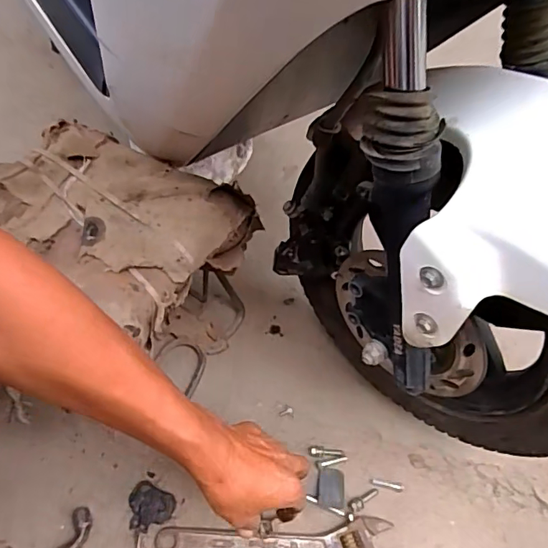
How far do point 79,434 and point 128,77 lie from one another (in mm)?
453

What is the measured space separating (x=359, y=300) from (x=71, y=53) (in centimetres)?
43.0

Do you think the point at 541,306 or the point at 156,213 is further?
the point at 156,213

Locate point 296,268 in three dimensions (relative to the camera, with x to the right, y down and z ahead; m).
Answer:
(0.026, -0.006, 0.565)

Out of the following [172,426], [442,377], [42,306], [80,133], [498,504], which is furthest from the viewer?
[498,504]

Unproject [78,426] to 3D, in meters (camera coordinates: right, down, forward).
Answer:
(-0.257, 0.199, 0.640)

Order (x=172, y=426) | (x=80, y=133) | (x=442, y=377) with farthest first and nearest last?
(x=80, y=133)
(x=442, y=377)
(x=172, y=426)

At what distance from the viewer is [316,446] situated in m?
0.646

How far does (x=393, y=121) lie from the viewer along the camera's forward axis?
1.021 ft

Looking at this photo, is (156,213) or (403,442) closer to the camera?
(156,213)

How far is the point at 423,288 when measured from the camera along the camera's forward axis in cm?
36.3

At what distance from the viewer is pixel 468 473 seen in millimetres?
646

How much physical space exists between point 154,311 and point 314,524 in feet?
1.107

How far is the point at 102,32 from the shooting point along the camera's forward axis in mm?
380

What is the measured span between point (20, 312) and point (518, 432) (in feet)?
1.538

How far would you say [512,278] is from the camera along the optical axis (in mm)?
337

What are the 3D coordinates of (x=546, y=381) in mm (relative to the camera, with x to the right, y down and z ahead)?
(246, 97, 441)

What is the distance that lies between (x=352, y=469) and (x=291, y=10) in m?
0.559

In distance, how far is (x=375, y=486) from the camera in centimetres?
62.6

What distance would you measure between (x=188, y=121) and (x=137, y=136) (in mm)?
142

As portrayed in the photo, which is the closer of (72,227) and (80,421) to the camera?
(72,227)

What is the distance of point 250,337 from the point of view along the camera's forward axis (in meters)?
0.721

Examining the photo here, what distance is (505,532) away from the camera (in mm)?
609
